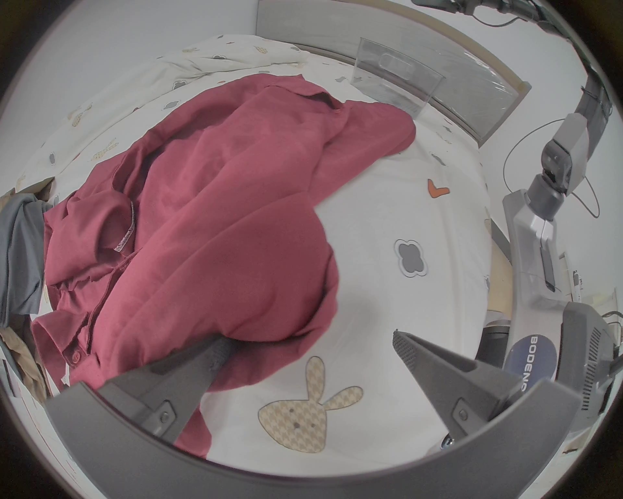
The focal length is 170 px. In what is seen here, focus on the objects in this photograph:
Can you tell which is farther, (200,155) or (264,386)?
(200,155)

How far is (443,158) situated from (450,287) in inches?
11.98

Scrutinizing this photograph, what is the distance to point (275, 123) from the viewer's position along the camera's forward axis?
19.3 centimetres

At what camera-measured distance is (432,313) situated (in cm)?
15.0

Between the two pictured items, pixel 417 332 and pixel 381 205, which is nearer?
pixel 417 332

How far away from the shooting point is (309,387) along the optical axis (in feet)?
0.362

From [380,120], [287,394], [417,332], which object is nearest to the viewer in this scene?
[287,394]

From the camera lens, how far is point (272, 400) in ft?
0.333

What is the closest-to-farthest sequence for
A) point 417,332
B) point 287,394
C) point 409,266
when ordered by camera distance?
point 287,394, point 417,332, point 409,266

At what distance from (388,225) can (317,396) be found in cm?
18.3

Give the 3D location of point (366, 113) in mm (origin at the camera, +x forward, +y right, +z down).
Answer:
(239, 98, -243)

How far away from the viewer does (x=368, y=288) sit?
15.0cm

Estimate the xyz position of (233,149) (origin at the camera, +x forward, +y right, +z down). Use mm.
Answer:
(163, -88, -115)

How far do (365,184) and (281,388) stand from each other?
0.755 ft

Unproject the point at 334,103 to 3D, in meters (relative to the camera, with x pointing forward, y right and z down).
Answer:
(0.234, 0.040, -0.257)

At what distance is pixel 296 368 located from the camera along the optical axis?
11.5 cm

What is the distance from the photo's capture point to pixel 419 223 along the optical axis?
19.2 centimetres

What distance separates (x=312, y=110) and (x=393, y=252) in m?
0.256

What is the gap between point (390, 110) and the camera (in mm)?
256

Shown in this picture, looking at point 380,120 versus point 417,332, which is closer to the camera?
point 417,332

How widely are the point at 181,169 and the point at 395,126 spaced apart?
0.331 meters

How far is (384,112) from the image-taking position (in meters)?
0.249

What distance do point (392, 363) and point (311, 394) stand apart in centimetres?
7.7
